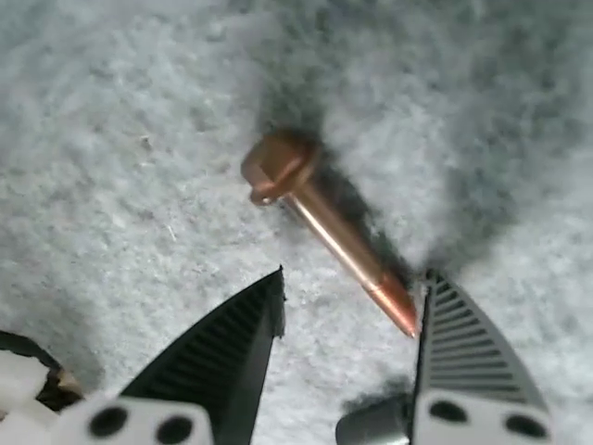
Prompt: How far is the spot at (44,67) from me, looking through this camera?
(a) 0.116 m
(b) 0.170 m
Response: a

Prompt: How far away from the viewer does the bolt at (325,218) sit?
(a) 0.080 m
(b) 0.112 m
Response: b

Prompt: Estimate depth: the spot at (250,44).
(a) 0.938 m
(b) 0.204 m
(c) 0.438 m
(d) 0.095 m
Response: d

